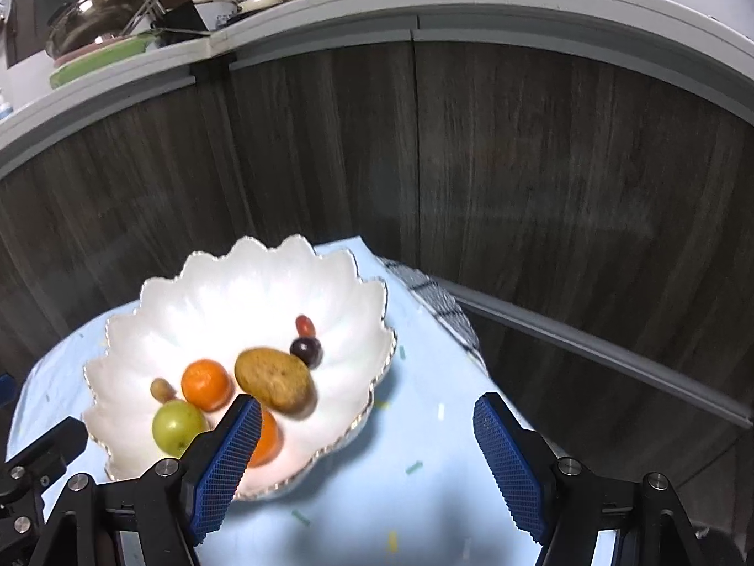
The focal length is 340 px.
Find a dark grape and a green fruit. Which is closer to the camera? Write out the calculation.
Dark grape: at (306, 351), depth ≈ 28.9 cm
Green fruit: at (178, 426), depth ≈ 21.3 cm
Compare the depths: 21.3 < 28.9
Closer: green fruit
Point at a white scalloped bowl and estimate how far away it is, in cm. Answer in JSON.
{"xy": [252, 290], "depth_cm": 35.7}
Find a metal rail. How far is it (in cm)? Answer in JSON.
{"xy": [611, 356], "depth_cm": 35.1}
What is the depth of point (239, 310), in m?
0.35
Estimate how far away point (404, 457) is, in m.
0.23
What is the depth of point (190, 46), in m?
0.38
